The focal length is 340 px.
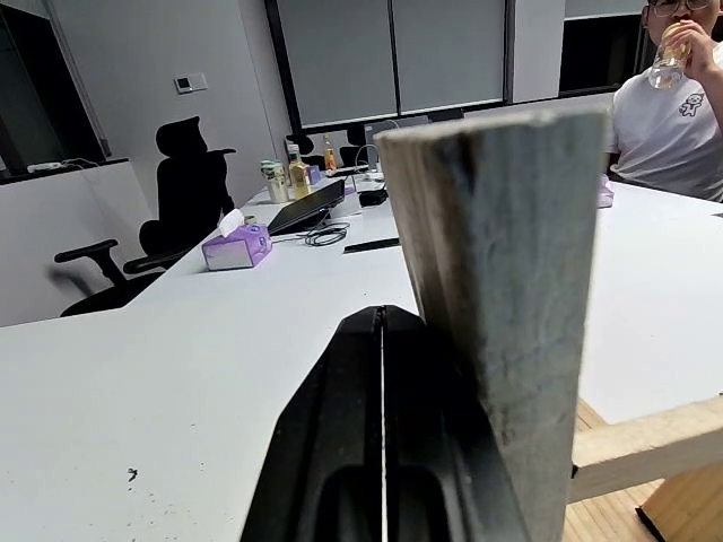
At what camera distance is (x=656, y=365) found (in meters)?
0.313

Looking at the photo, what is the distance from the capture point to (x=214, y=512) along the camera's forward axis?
23.7 cm

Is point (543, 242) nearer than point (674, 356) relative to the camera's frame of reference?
Yes

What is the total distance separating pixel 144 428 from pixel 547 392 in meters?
0.363

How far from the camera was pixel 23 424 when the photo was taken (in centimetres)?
33.8

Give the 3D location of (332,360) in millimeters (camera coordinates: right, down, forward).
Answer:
(-9, 15, 74)

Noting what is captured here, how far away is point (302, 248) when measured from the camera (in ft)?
2.480

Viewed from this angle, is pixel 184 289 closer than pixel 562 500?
No

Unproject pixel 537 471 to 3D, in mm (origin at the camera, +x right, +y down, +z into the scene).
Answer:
(40, 43, 83)

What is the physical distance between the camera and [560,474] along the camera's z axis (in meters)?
0.087

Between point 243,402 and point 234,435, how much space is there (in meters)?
0.040

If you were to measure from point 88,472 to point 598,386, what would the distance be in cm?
43.3

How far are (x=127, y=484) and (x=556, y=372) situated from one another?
326 millimetres

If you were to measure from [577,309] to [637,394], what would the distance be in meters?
0.296

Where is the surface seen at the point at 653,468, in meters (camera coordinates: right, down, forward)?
(0.089, 0.055, 0.108)

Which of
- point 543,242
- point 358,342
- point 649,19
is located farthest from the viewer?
point 649,19

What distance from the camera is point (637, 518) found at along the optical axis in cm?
19.2

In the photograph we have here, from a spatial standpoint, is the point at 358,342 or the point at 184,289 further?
the point at 184,289

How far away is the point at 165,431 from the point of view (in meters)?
0.309

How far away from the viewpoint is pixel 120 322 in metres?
0.527

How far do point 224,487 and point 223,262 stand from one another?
51.2 cm

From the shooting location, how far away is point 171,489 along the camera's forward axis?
0.842 ft

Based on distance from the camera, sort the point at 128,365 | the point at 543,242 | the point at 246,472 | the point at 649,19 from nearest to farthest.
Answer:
the point at 543,242 → the point at 246,472 → the point at 128,365 → the point at 649,19
